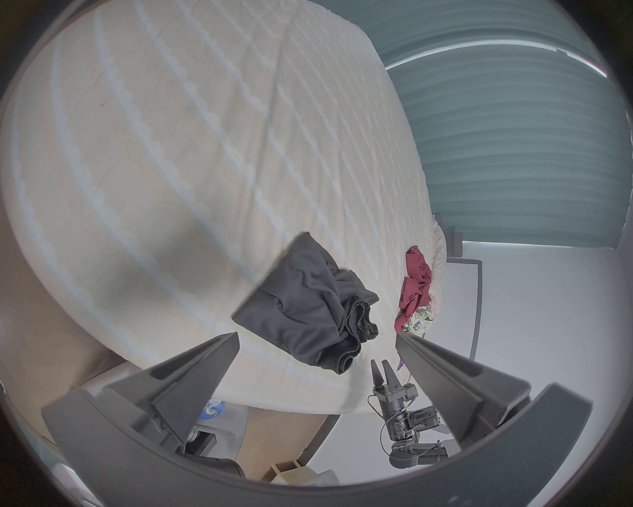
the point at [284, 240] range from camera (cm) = 24.4
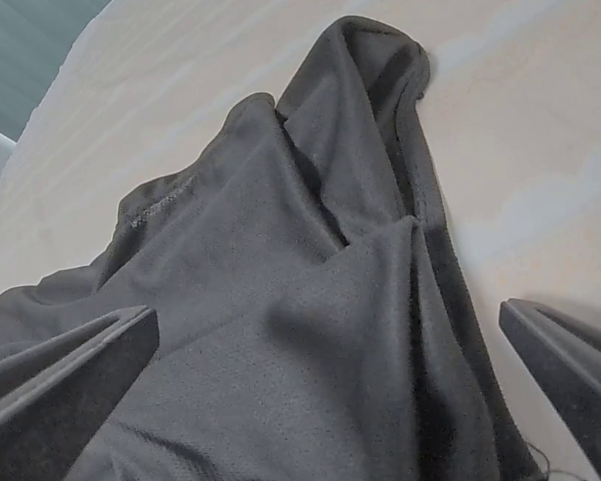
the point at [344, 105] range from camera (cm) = 12.7
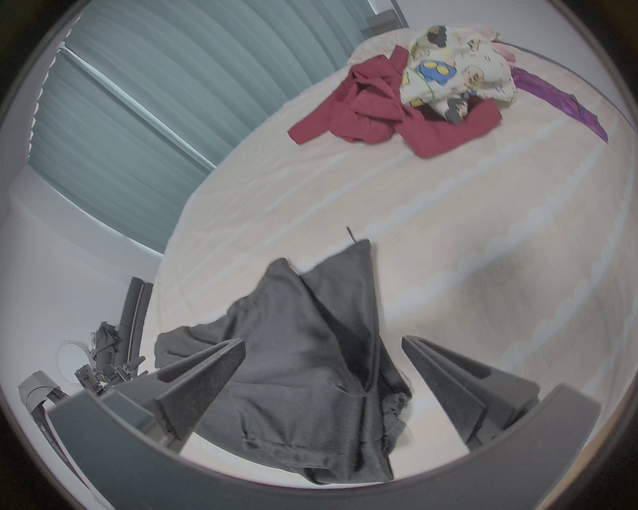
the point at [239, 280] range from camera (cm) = 26.2
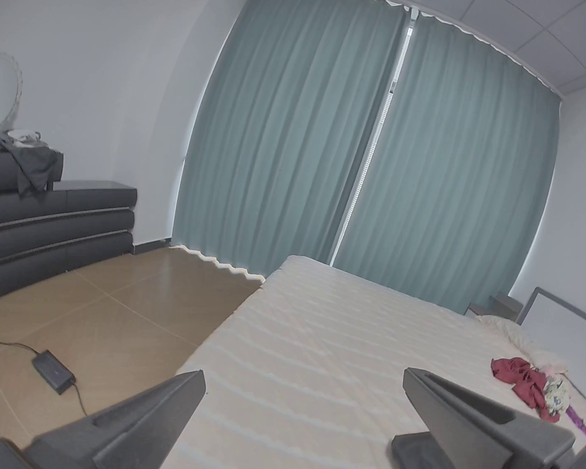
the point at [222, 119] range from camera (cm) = 181.7
